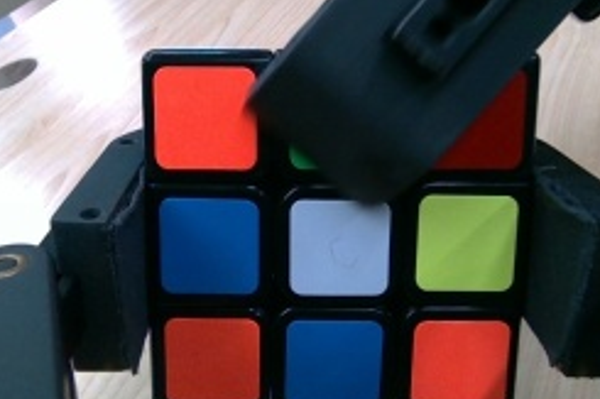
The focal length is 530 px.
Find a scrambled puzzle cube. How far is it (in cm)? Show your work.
Pixel: (336, 302)
Edge pixels: (148, 232), (525, 232)
Size in pixels = 525 − 148 = 377 px
Actual size ≈ 5.8 cm
Distance from the camera = focal length × actual size / size in pixels = 530 × 5.8 / 377 = 8.2 cm
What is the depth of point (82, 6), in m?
0.522
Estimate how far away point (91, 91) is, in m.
0.380
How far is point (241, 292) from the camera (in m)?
0.083
